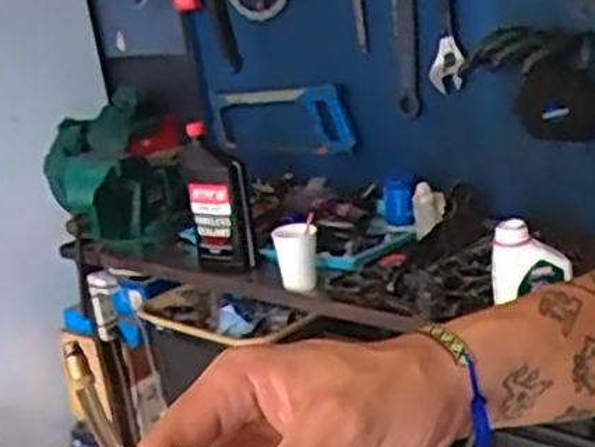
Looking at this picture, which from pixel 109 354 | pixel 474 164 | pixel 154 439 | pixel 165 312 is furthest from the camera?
pixel 109 354

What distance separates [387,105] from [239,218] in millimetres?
356

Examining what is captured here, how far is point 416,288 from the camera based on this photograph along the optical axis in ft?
3.935

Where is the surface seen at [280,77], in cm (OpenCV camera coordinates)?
(-3.8, -32.1, 187.8)

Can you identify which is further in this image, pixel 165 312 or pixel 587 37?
pixel 165 312

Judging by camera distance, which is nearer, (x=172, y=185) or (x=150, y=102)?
(x=172, y=185)

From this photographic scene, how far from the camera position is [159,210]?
5.710ft

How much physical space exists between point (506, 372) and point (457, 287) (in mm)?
902

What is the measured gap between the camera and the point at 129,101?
2.093 metres

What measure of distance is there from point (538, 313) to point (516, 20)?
3.504ft

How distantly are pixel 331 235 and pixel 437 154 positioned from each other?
23.8 centimetres

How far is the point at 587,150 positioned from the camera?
1.349 metres

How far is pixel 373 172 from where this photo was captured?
1.644m

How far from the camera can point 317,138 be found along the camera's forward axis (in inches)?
69.96

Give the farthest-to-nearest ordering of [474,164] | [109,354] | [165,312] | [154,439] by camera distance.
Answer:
[109,354]
[165,312]
[474,164]
[154,439]

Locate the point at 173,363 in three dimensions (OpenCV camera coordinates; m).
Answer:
(-0.237, 0.269, 1.639)

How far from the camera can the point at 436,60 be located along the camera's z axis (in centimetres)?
150.5

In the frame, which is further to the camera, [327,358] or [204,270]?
[204,270]

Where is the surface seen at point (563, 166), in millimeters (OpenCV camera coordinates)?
(433, -92, 1370)

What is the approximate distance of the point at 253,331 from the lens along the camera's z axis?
1.502 meters

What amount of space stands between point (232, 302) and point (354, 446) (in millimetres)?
1265

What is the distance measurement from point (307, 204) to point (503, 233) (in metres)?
0.710

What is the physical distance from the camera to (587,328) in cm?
38.5
